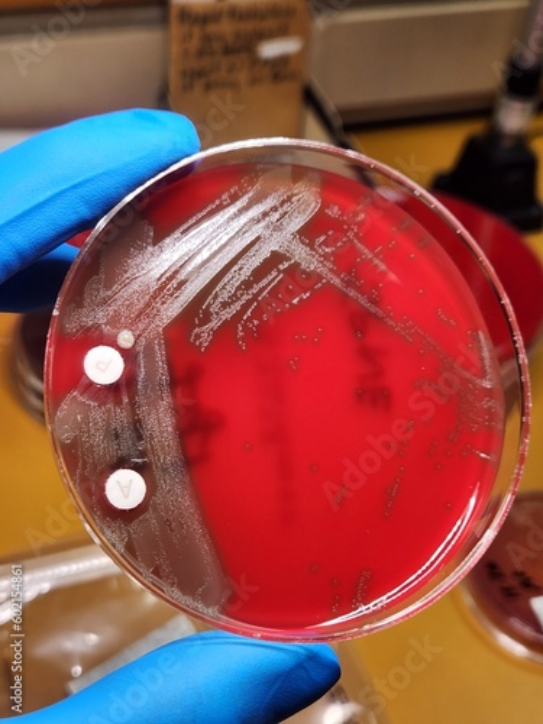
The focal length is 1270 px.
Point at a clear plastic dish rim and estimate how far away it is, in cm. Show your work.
Location: (519, 371)
Edge pixels: (297, 141), (358, 636)
Size in the image = √((358 - 297)² + (636 - 141)²) = 499 px
Real size ≈ 8.8 cm
Distance from the camera = focal length × real size / size in the image = 1270 × 8.8 / 499 = 22.4 cm
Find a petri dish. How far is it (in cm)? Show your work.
Location: (288, 391)
Edge pixels: (167, 170), (406, 613)
Size in the image = √((406 - 167)² + (613 - 170)²) = 503 px
Real size ≈ 9.1 cm
Distance from the camera = focal length × real size / size in the image = 1270 × 9.1 / 503 = 23.0 cm
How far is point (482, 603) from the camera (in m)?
0.281
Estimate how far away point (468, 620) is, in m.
0.281
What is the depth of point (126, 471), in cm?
22.6
